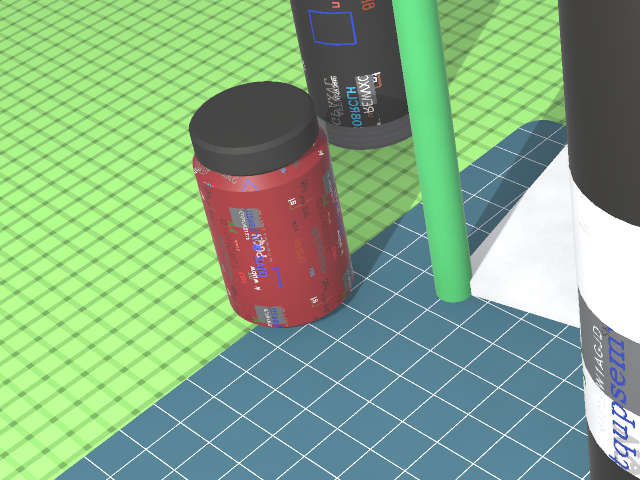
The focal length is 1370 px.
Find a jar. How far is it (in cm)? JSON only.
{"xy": [271, 203], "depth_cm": 59.2}
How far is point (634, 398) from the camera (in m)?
0.463
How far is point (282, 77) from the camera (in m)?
0.828
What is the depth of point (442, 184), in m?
0.597
